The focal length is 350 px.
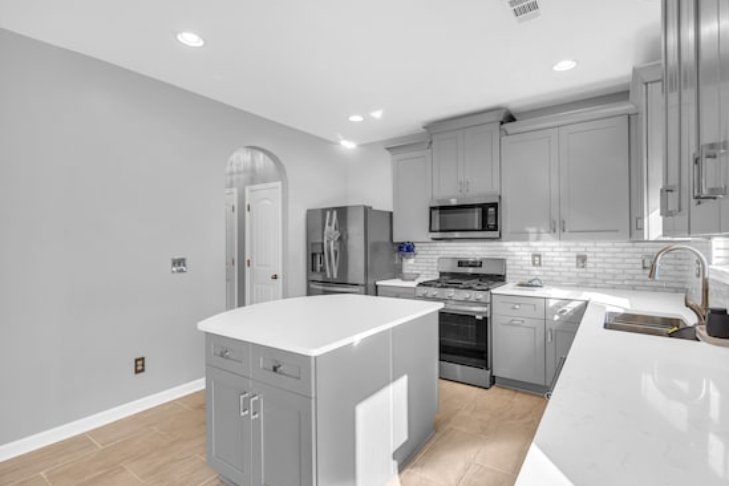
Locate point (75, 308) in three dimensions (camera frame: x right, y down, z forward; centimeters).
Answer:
(-206, 47, 266)

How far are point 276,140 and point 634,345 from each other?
372cm

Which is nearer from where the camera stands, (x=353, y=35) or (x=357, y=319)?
(x=357, y=319)

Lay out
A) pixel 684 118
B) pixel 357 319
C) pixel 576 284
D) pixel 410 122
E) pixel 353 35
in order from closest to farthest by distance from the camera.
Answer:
1. pixel 684 118
2. pixel 357 319
3. pixel 353 35
4. pixel 576 284
5. pixel 410 122

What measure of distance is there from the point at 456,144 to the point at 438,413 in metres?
2.59

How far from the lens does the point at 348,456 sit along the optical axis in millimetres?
1667

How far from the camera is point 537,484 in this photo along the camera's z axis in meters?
0.60

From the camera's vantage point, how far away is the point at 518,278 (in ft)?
12.1

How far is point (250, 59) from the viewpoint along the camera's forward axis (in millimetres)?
2628

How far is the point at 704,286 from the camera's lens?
5.87 feet

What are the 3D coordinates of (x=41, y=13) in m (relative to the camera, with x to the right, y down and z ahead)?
(-1.91, -1.37, 2.19)

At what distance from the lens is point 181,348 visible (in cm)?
322

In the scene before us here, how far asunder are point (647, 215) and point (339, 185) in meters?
3.51

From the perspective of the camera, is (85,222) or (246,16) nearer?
(246,16)

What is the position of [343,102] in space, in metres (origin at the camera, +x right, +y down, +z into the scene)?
(-0.20, -1.36, 3.40)

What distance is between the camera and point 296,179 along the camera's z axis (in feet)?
14.0

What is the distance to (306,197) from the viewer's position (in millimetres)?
4417

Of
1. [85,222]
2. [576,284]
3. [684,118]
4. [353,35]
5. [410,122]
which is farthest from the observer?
[410,122]

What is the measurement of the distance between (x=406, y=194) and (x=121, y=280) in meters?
2.83

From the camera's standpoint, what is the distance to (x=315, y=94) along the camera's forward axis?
127 inches

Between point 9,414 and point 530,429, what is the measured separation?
3452 millimetres

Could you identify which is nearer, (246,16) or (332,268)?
(246,16)

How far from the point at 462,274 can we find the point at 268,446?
2867 mm
